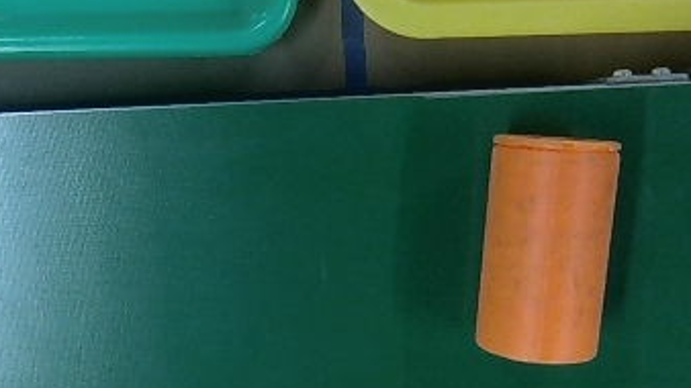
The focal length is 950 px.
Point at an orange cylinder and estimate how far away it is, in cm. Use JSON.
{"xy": [550, 182], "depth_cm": 34.3}
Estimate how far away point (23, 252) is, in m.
0.388
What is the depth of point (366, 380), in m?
0.391
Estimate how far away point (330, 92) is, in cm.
43.6
